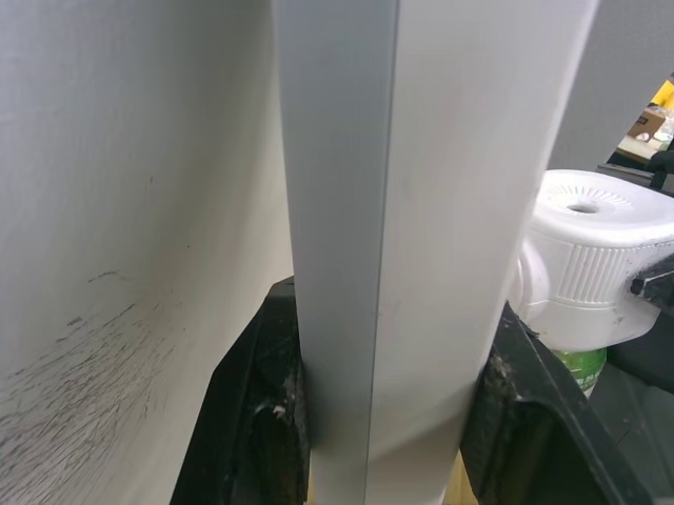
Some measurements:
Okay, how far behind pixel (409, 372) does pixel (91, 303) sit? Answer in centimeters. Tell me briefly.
Roughly 2.6 cm farther from the camera.
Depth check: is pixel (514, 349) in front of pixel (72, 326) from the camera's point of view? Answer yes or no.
yes
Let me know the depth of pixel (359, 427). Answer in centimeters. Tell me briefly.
Depth: 6.8 cm.
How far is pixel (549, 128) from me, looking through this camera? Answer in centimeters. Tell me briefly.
Depth: 5.1 cm.
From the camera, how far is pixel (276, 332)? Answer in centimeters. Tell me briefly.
It's roughly 6.8 cm from the lens.
